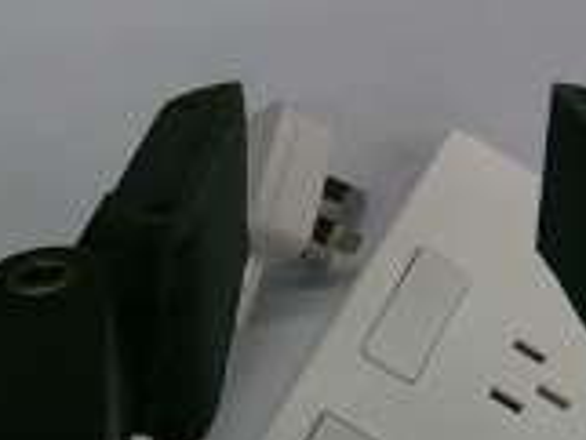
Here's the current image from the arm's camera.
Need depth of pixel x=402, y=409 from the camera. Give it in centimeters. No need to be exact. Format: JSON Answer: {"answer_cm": 18}
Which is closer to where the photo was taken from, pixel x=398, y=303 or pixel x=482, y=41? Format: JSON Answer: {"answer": "pixel x=398, y=303"}
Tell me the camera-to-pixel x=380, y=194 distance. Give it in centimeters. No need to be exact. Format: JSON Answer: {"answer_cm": 22}
